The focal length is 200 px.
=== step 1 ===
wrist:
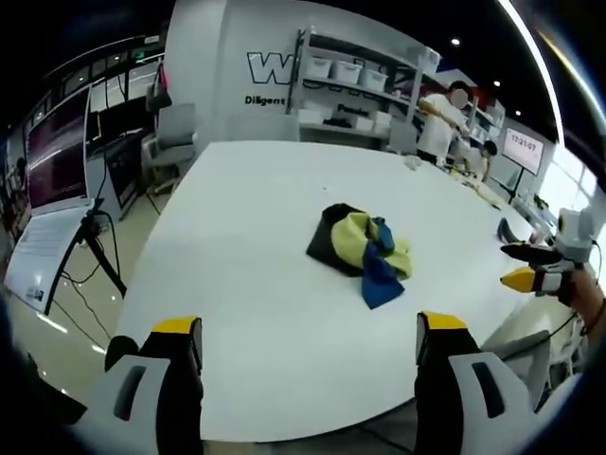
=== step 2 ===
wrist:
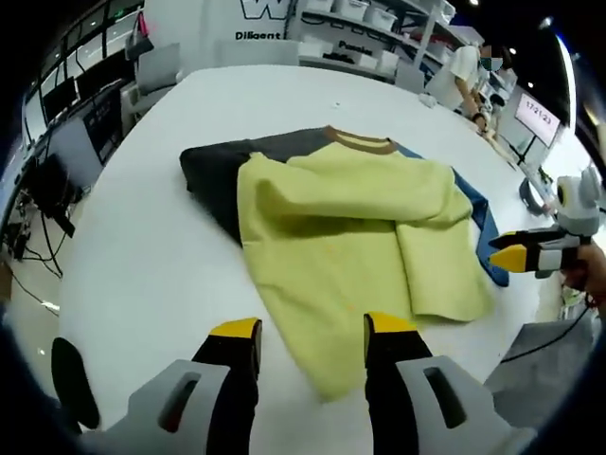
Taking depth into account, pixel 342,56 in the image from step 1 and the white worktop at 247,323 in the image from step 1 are 3165 millimetres apart.
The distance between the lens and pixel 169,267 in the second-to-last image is 312 millimetres.
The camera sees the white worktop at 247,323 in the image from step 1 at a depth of 266 millimetres.
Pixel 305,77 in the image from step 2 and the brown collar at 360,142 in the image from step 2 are 504 millimetres apart.
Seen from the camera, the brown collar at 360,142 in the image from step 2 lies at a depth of 305 millimetres.
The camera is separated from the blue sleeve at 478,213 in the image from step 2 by 271 millimetres.
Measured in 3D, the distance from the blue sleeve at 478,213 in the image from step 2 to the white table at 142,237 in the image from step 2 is 500 millimetres.
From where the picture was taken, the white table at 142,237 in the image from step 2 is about 154 millimetres away.
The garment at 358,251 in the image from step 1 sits 354 millimetres from the camera.
